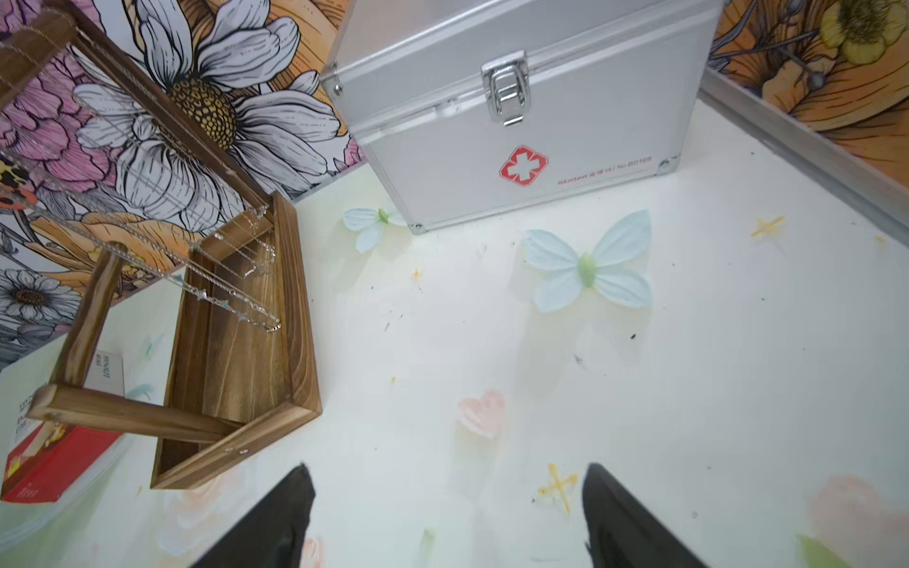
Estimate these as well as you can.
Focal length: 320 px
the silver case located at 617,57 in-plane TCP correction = Right 11 centimetres, then up 12 centimetres
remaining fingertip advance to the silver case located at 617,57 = 19 centimetres
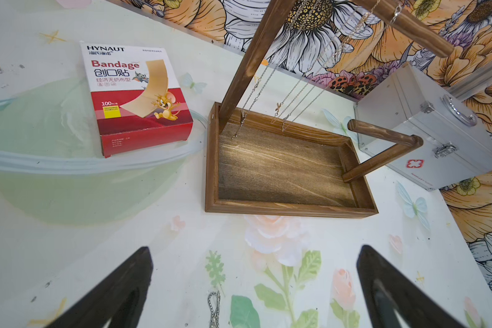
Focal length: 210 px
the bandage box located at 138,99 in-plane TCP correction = Left 15 centimetres, then up 1 centimetre
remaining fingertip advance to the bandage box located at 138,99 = 19 centimetres
